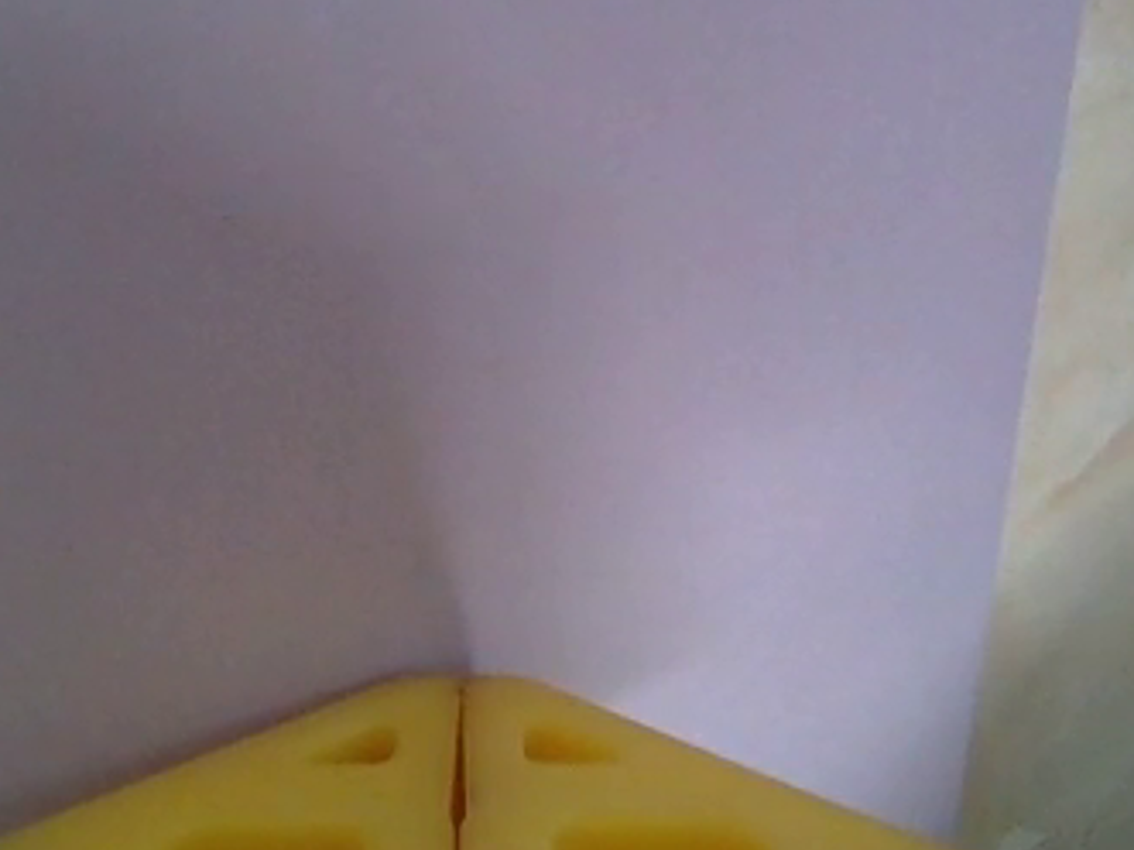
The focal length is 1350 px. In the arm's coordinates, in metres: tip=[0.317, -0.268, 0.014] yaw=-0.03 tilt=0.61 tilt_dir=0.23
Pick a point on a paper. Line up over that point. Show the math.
Paper: at (162, 317)
Going straight down, the gripper lands at: (453, 738)
Error right in the image ≈ -0.019 m
Error up in the image ≈ 0.035 m
Image right, in the arm's axes = (cos(yaw), sin(yaw)) = (cos(-0.03), sin(-0.03)) = (1.000, -0.030)
Image up, in the arm's axes = (-sin(yaw), cos(yaw)) = (0.030, 1.000)
Move = error right × image right + error up × image up = -0.019 × (1.000, -0.030) + 0.035 × (0.030, 1.000) = (-0.018, 0.036) m
Target = tip + move = (0.317, -0.268) + (-0.018, 0.036) = (0.299, -0.232) m
Length of the move = √((-0.018)² + 0.036²) = 0.040 m
Lined up to begin with (within 0.02 m)? 0.040 ≥ 0.02, so no
